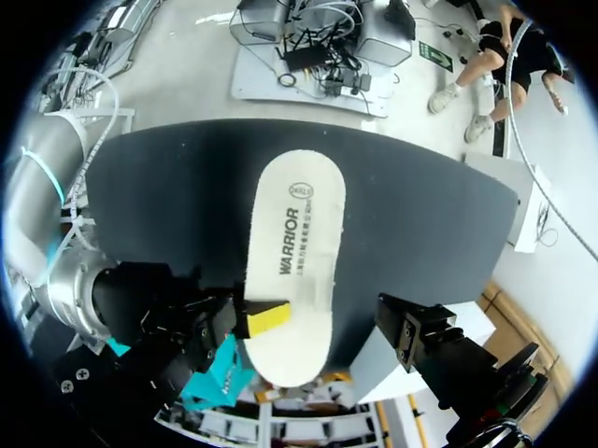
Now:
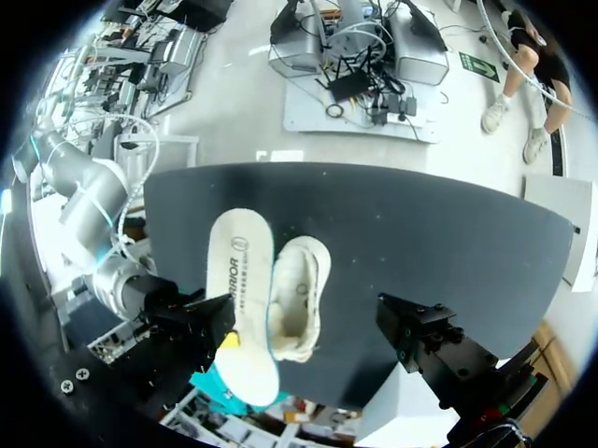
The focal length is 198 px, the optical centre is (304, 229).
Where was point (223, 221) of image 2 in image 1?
[279, 166]
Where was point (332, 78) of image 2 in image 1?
[289, 49]
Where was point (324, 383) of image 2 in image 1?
hidden
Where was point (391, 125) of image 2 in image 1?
[343, 98]
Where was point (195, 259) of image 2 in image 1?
[157, 239]
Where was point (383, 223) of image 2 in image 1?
[375, 181]
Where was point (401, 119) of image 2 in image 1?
[353, 92]
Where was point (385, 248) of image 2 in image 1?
[376, 204]
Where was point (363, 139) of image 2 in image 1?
[311, 109]
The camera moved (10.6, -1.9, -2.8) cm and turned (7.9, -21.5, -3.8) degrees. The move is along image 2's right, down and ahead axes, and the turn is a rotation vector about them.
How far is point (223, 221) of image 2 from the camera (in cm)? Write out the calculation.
In image 1: (279, 166)
Lens distortion: small
Without the rotation = (279, 166) rotated by (-7.9, 21.5, 3.8) degrees = (357, 195)
Shift in x = 357 - 223 = 134 px
Pixels from centre = 357 - 304 = 53 px
Depth = (focal length * move right - pixels from centre * move ahead) / shift = (198 * 10.6 - 53 * (-2.8)) / 134 = (2098.8 - (-148.4)) / 134 = 2247.2 / 134 = 16.8 cm
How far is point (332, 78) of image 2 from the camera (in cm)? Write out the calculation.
In image 1: (289, 49)
Lens distortion: too large to triangulate
Depth by eye ≈ 74.2 cm
